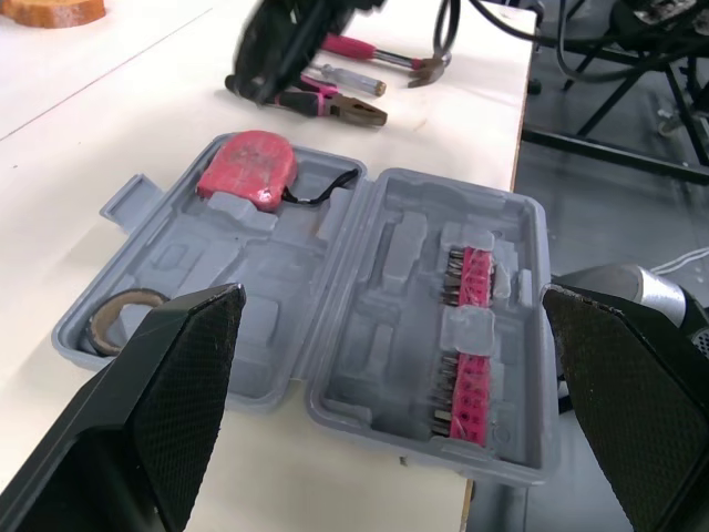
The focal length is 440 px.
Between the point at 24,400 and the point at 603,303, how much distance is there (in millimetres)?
250

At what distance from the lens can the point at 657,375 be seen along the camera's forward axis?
0.064 m

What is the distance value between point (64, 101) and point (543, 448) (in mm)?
474

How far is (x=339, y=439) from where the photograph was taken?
8.06 inches

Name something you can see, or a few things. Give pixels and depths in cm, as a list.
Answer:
- small screwdriver [345,81]: 43.3 cm
- pink-handled hammer [377,53]: 46.7 cm

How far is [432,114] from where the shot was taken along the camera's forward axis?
41.6 centimetres

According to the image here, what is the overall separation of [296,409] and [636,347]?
0.563ft

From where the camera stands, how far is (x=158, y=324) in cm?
7.1

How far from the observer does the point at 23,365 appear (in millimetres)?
220

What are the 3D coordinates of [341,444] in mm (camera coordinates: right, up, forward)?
(-6, -86, 203)

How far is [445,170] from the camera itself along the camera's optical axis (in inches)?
14.03

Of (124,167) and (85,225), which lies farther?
(124,167)

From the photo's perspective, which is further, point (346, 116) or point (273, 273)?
point (346, 116)

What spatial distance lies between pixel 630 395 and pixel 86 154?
39.6 cm

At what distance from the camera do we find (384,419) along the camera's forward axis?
207 millimetres

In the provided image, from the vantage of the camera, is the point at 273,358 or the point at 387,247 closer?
the point at 273,358

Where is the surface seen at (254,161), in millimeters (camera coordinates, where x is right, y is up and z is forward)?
(-72, 73, 311)

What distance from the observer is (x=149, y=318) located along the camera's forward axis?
7.4cm
